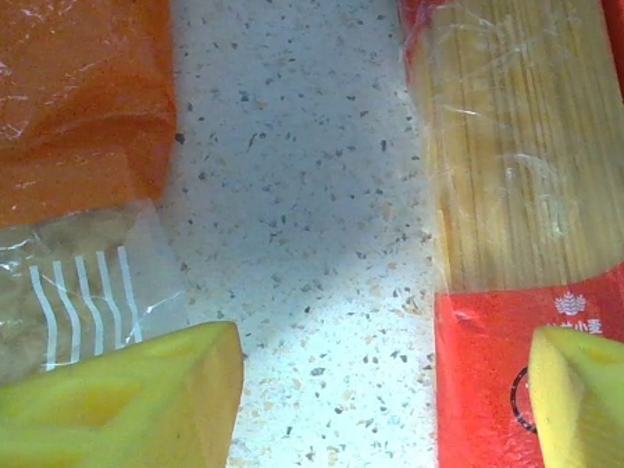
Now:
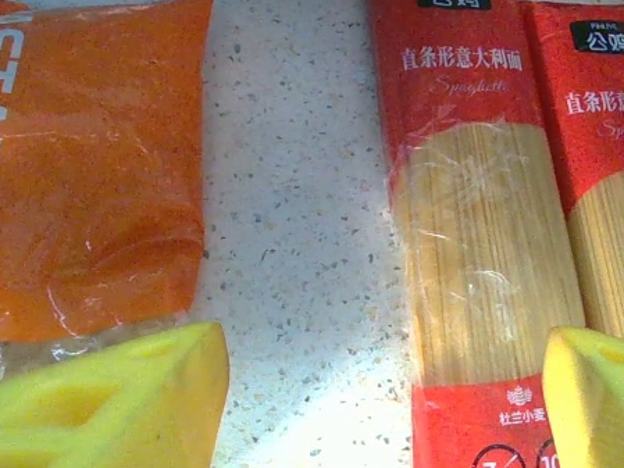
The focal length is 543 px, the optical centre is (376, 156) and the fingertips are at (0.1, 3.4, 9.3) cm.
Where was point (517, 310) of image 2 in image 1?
[567, 202]
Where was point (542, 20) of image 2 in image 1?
out of view
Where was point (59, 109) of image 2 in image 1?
out of view
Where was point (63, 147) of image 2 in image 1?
out of view
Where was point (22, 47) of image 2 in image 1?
out of view
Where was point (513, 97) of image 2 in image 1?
out of view
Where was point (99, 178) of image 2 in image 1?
[31, 29]
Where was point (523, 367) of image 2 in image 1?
[574, 270]
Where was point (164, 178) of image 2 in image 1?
[119, 35]
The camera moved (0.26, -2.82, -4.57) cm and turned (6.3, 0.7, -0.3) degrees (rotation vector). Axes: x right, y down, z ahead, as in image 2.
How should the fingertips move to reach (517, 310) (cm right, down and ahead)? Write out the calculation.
Same point in image 1: (567, 202)
Lens distortion: small
Without the rotation = (567, 202) rotated by (-6.3, -0.7, 0.3) degrees = (562, 264)
Shift in y = 264 − 310 = -46 px
Pixels from centre = 264 − 156 = 108 px
Depth = (focal length × move down − pixels from centre × move ahead) / shift = (543 × (-2.82) − 108 × (-4.57)) / (-46) = (-1531.26 − (-493.56)) / (-46) = -1037.7 / (-46) = 22.6 cm
Right of the camera = (x − centre x) × depth / focal length = (517 − 376) × 22.6 / 543 = 5.9 cm
Down from the camera = (y − centre y) × depth / focal length = (310 − 156) × 22.6 / 543 = 6.4 cm
Offset = (right, down, depth) − fingertips = (5.9, 6.4, 22.6) − (0.1, 3.4, 9.3) = (5.8, 3.0, 13.3) cm
Between the fingers? no
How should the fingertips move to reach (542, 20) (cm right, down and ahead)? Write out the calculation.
Same point in image 1: out of view, so can't triangulate
Estimated depth ≈ 29.1 cm
Right of the camera = (x − centre x) × depth / focal length = (542 − 376) × 29.1 / 543 = 8.9 cm
Down from the camera = (y − centre y) × depth / focal length = (20 − 156) × 29.1 / 543 = -7.3 cm
Offset = (right, down, depth) − fingertips = (8.9, -7.3, 29.1) − (0.1, 3.4, 9.3) = (8.8, -10.7, 19.8) cm
Between the fingers? no
